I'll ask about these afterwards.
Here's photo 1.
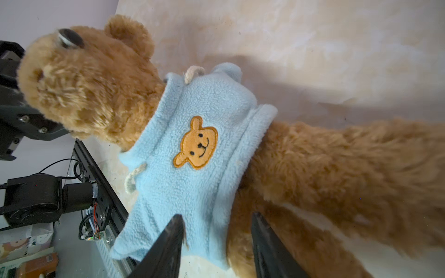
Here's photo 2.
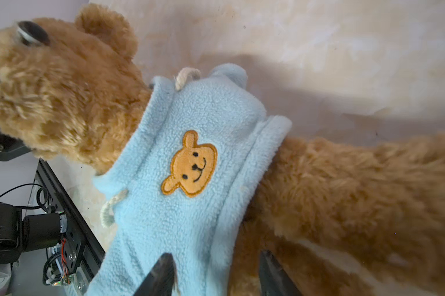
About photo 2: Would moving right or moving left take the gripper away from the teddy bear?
Left
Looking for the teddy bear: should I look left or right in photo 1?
Right
